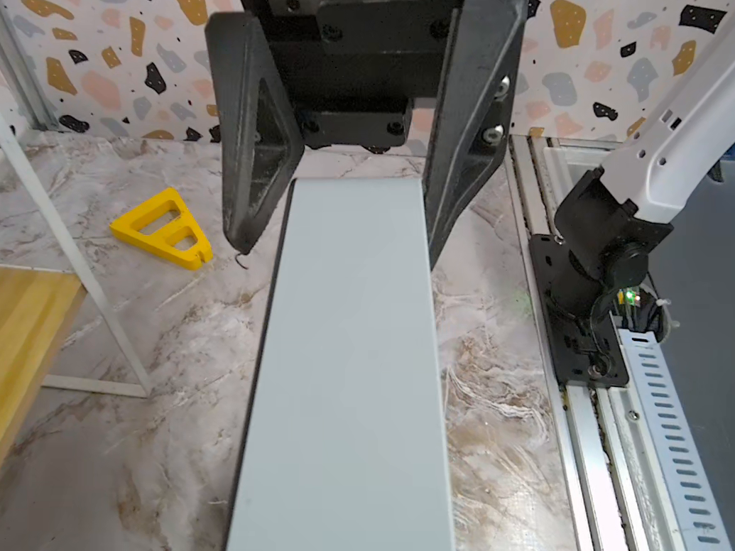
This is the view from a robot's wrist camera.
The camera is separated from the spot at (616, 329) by 0.533 m.
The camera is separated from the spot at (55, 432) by 0.418 m.
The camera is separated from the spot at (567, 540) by 0.396 m.
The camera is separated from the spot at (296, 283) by 0.112 m.
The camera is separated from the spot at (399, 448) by 0.086 m.
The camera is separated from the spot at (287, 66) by 0.201 m.
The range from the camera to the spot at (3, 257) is 0.547 m.
